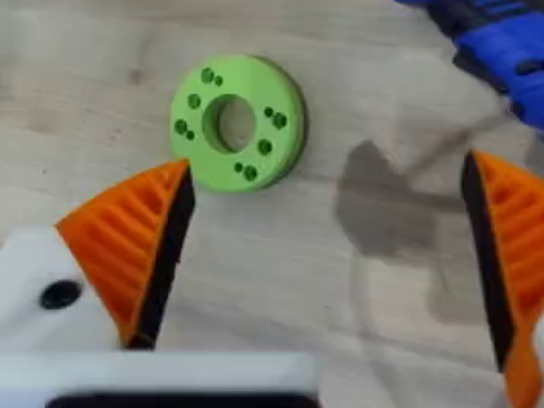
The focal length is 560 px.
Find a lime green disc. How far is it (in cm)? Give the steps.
Location: (233, 77)
Endpoints: (238, 56), (238, 191)
Size in pixels = 191 - 56 = 135 px
Physical size ~ 8.5 cm
Distance = focal length * physical size / size in pixels = 560 * 8.5 / 135 = 35.3 cm
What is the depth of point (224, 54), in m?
0.378
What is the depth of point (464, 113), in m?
0.327
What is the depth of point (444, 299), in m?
0.331
